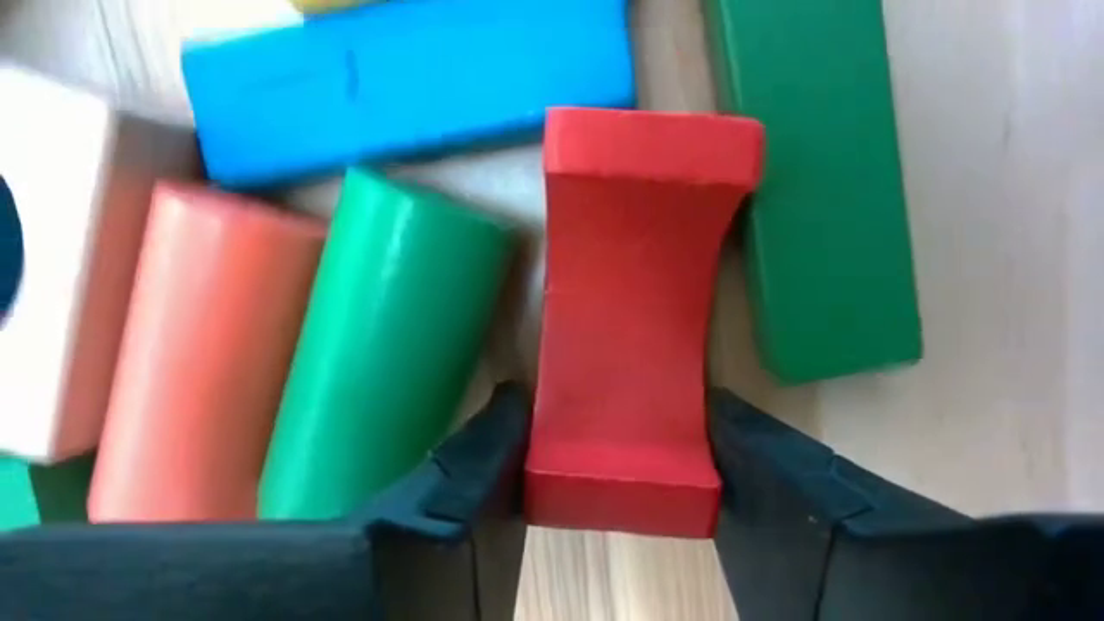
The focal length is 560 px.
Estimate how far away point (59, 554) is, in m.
0.035
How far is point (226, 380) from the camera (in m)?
0.087
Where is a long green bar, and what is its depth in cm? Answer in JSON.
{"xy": [809, 181], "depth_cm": 8.9}
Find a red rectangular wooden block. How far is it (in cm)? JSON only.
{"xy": [632, 313], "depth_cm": 9.4}
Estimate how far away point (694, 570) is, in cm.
11.4
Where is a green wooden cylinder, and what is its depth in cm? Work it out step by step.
Location: (378, 345)
Edges: (301, 340), (466, 385)
Size in the image = sqrt((466 - 301)^2 + (385 - 340)^2) = 171 px
Physical size ≈ 2.7 cm
Depth = focal length * physical size / size in the image = 560 * 2.7 / 171 = 8.8 cm
